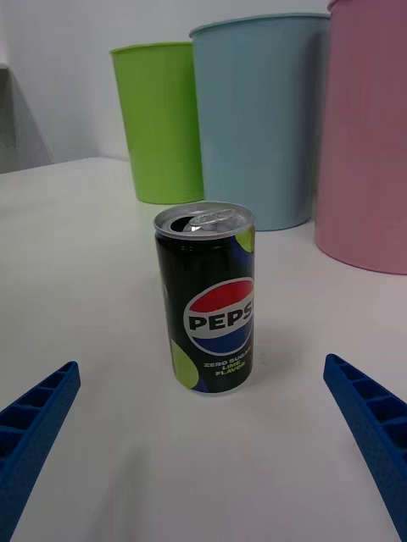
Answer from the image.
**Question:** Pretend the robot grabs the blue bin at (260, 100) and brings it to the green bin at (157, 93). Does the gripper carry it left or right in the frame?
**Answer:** left

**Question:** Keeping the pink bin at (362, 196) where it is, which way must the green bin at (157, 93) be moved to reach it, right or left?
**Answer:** right

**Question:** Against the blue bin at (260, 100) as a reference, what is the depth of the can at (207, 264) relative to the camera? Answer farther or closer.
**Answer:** closer

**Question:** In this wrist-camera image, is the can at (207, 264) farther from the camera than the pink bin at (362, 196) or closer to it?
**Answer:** closer

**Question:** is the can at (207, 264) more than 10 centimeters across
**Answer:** nope

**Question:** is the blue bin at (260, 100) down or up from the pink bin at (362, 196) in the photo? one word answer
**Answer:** up

